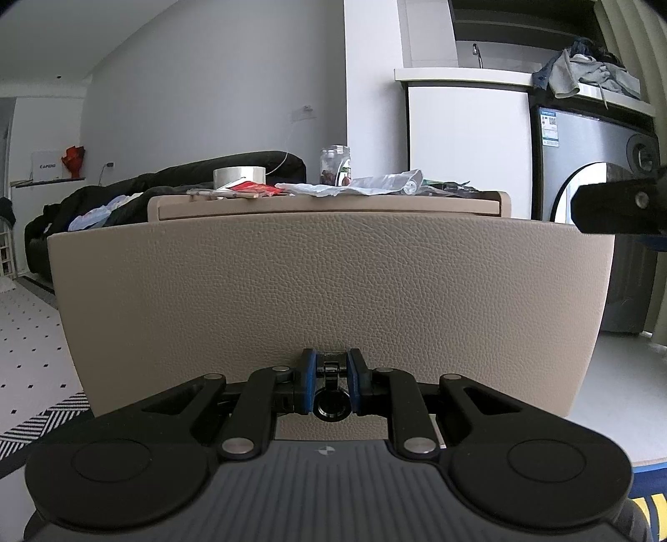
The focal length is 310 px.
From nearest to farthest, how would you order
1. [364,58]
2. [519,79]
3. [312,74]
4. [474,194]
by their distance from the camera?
[474,194], [519,79], [364,58], [312,74]

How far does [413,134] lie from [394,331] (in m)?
1.06

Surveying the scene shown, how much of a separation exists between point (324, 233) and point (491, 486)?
13.1 cm

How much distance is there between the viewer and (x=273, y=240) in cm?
15.4

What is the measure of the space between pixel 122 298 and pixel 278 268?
101mm

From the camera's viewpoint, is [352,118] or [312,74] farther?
[312,74]

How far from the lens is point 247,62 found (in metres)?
1.78

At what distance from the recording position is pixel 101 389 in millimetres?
175

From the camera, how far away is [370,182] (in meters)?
0.43

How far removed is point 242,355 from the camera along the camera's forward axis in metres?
0.17

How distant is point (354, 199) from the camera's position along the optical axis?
12.76 inches

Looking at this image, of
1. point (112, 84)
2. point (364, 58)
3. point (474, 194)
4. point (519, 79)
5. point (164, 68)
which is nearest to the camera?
point (474, 194)

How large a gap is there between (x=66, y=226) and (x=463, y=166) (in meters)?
2.22

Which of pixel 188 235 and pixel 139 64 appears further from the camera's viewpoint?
pixel 139 64

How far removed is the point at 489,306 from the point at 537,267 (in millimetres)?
40

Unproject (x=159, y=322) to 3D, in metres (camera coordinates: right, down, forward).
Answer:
(-0.101, 0.025, 0.163)

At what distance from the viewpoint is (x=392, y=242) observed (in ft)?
0.51

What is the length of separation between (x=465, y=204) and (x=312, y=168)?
5.371 ft

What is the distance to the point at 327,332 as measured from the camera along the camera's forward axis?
16.5 centimetres

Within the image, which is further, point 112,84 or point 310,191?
point 112,84

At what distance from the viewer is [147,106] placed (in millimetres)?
2240

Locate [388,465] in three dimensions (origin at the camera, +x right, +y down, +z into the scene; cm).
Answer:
(1.2, 3.8, 5.5)

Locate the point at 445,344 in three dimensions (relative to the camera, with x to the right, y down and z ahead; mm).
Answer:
(66, 37, 168)
